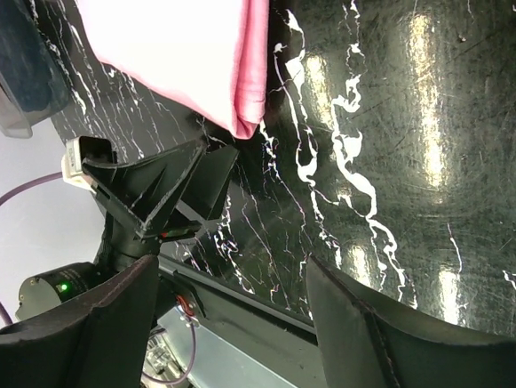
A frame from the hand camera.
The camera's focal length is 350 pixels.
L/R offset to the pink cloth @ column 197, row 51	1 in left
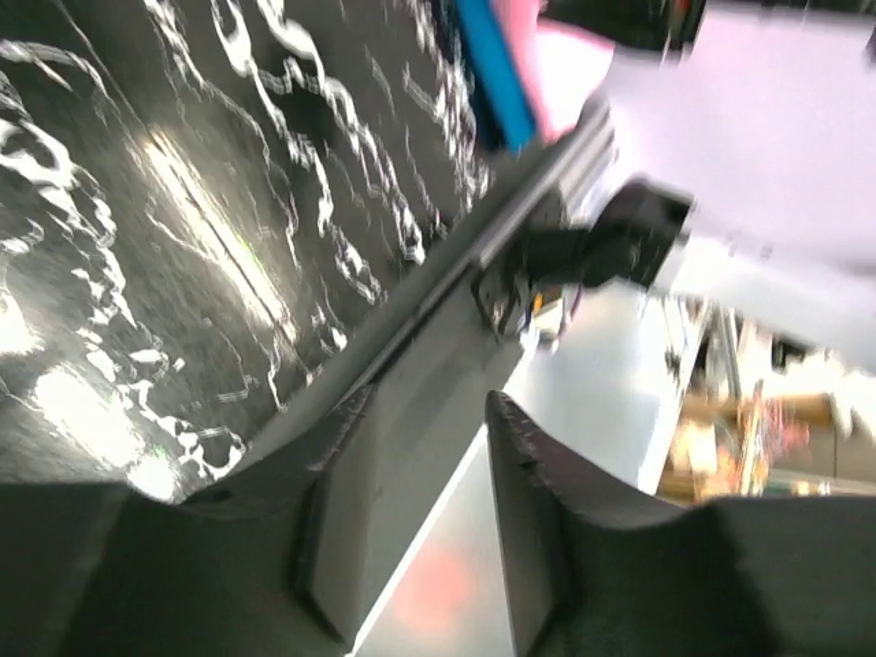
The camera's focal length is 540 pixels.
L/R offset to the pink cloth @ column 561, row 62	4 in right
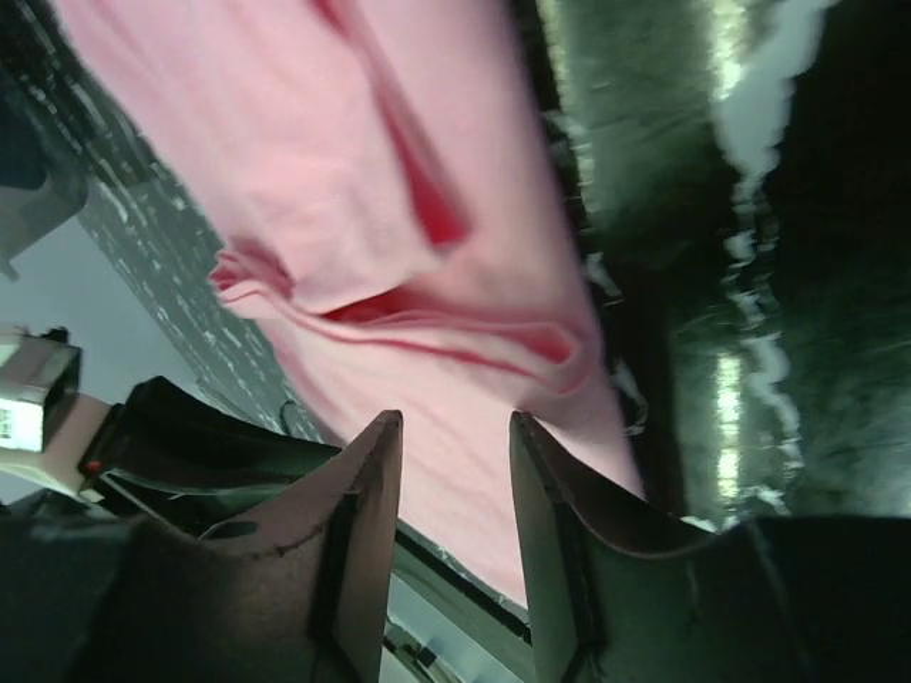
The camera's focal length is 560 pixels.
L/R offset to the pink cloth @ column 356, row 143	1 in left
